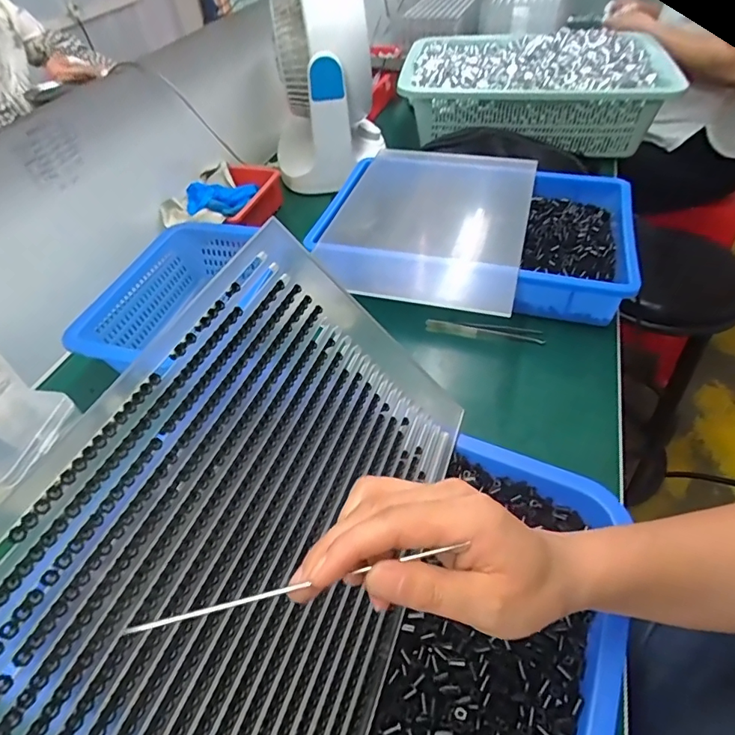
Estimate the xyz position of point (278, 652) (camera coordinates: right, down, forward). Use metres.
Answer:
(-0.046, 0.148, 0.258)

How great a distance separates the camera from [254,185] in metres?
0.722

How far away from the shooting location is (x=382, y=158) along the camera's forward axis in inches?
28.96

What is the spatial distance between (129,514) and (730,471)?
5.096 ft

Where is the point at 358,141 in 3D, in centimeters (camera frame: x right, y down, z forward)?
(-1.5, -38.6, 84.6)

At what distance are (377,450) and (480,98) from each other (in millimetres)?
674

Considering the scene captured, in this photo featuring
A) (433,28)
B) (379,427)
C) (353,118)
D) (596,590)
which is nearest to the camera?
(596,590)

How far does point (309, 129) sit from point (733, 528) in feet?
2.373

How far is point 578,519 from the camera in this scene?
38.3cm

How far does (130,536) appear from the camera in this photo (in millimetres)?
229

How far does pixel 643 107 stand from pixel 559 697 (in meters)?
0.840

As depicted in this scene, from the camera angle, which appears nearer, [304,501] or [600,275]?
[304,501]

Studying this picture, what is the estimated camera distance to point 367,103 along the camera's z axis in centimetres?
76.7

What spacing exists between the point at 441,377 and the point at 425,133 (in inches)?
21.60

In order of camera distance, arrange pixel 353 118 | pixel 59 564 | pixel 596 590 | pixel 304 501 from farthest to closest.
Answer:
1. pixel 353 118
2. pixel 304 501
3. pixel 596 590
4. pixel 59 564

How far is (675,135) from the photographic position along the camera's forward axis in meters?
1.139

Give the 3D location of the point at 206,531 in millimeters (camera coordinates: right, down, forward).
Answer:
(-82, 84, 253)

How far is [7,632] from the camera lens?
0.191 meters

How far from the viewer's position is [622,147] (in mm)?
841

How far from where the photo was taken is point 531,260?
0.574 meters

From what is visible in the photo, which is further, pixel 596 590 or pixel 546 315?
pixel 546 315

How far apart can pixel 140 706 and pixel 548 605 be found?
0.184 m

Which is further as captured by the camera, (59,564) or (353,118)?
(353,118)
